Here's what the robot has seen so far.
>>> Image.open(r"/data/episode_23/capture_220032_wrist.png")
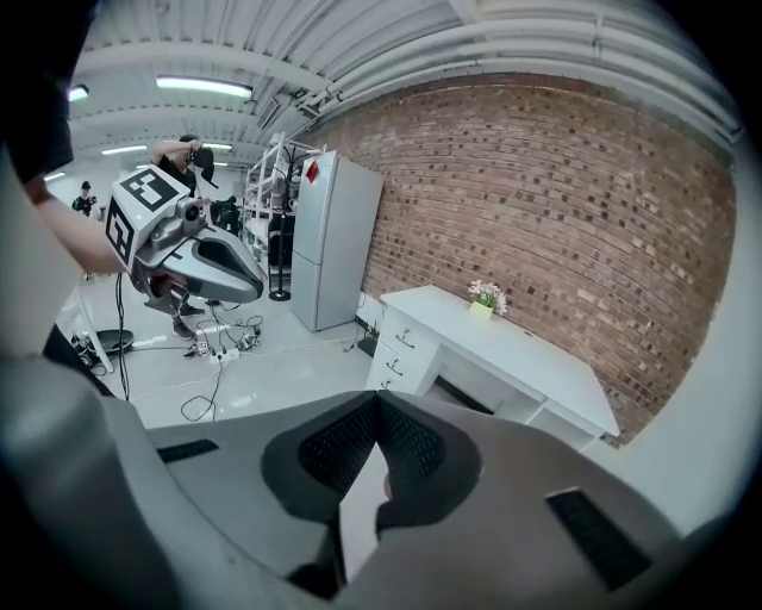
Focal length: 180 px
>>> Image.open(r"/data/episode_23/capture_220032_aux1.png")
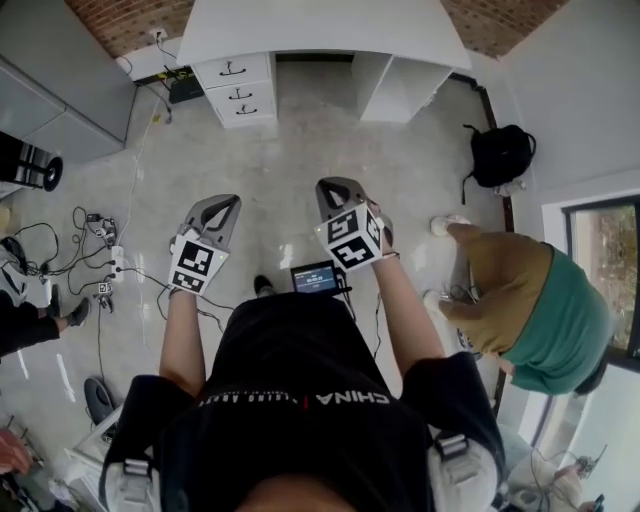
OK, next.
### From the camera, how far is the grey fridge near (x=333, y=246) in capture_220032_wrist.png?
roughly 1.4 meters

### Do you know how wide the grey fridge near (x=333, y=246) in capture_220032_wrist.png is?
roughly 0.7 meters

